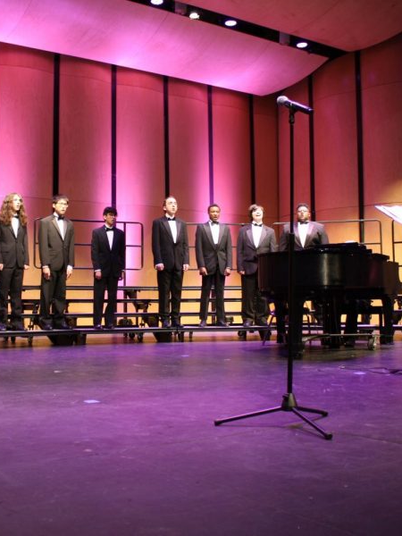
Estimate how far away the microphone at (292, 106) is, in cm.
228.5
